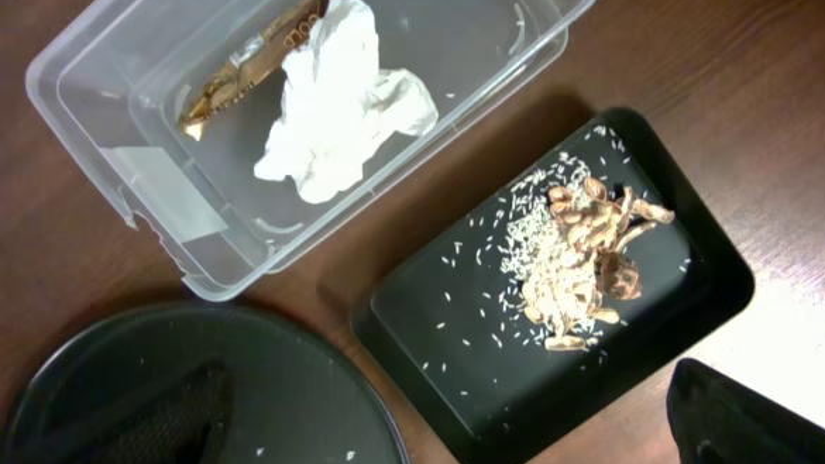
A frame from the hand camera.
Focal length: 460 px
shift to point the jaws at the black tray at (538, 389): Right by 7.6 cm and down by 22.8 cm
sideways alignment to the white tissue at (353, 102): Left by 7.0 cm
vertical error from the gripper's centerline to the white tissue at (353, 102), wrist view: Up by 0.6 cm
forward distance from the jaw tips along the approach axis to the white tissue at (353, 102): 26.4 cm
